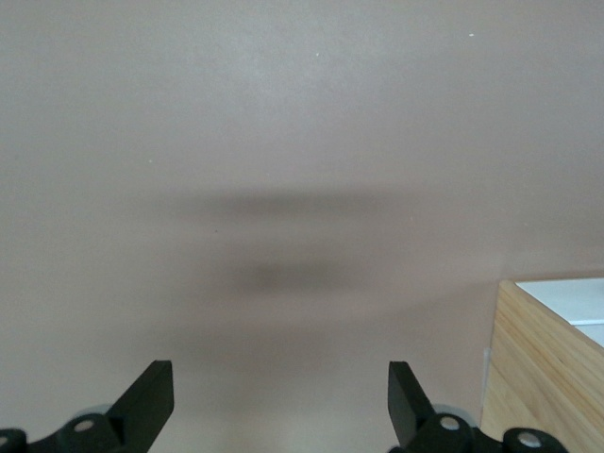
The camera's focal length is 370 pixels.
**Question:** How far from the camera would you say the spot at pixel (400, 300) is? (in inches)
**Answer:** Roughly 18.6 in.

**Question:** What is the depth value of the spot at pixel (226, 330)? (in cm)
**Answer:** Roughly 47.6 cm.

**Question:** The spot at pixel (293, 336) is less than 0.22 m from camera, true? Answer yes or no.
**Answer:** No.

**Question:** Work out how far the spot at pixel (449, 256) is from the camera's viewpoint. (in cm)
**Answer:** Roughly 45.7 cm.

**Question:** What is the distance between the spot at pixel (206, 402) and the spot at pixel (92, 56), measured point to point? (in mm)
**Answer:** Roughly 449 mm.

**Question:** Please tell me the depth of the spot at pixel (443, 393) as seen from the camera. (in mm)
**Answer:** Roughly 520 mm.

